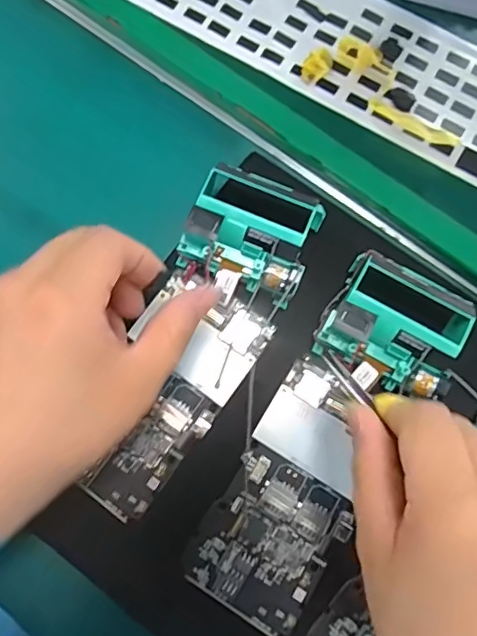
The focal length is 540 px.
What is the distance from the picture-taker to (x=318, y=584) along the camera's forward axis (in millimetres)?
286

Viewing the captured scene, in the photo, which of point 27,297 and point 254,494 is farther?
point 254,494

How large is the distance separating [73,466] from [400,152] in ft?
0.842

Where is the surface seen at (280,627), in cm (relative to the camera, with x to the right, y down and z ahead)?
(2.1, 15.5, 28.1)

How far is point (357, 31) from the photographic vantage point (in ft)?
1.124

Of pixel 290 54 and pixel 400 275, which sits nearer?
pixel 400 275

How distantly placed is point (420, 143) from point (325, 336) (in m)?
0.137

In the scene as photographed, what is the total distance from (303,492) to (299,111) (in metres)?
0.223

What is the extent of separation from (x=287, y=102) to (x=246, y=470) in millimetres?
220

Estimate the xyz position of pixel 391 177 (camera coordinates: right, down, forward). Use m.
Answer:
(0.092, -0.085, 0.328)

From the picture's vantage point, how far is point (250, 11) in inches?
13.37

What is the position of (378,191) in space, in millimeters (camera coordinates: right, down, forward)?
(84, -76, 326)

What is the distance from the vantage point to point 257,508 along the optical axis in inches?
11.41

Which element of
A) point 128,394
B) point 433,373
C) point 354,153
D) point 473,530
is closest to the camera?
point 473,530

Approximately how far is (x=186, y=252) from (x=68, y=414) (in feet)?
0.411

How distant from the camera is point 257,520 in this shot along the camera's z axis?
0.289 meters

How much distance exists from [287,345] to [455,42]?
0.744 ft

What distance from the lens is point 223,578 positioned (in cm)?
28.3

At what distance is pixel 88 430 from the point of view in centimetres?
21.2

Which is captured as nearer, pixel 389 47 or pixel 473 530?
pixel 473 530

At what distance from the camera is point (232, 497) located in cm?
29.1

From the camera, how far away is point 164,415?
0.969 feet

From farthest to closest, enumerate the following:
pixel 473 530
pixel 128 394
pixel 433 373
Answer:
1. pixel 433 373
2. pixel 128 394
3. pixel 473 530
